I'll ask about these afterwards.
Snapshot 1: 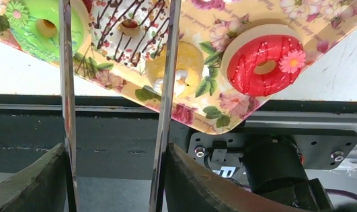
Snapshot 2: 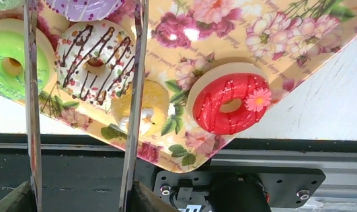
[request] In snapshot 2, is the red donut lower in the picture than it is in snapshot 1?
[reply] yes
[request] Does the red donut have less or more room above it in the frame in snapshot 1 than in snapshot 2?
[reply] less
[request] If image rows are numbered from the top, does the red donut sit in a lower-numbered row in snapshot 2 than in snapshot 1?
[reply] no
